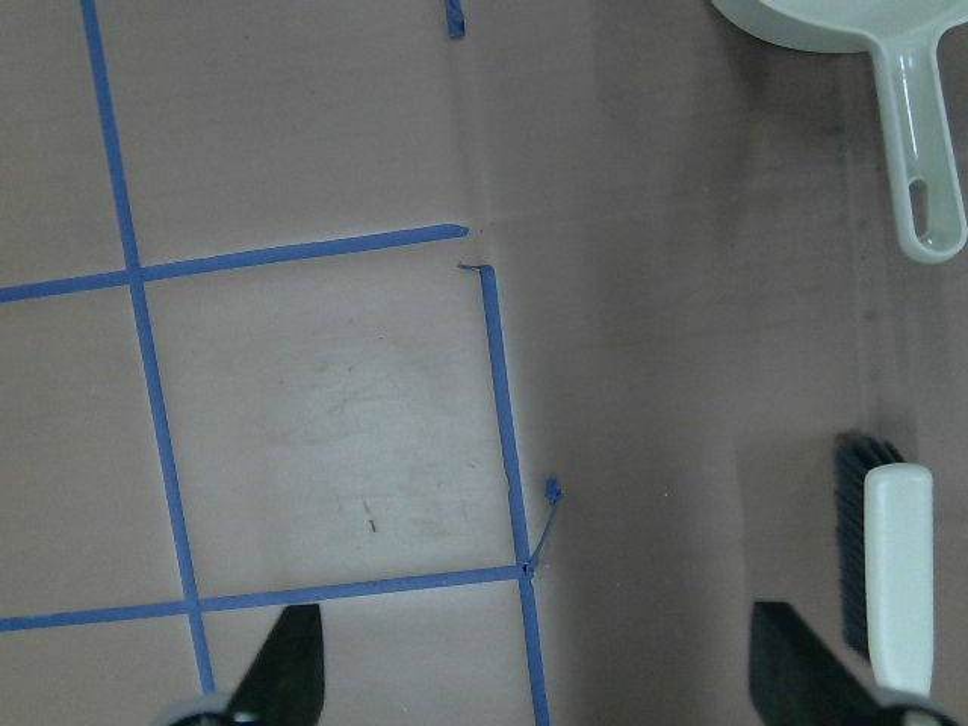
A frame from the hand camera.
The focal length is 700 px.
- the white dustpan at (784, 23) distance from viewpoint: 42.4cm
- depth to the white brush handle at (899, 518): 41.9cm
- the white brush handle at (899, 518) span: 14.2cm
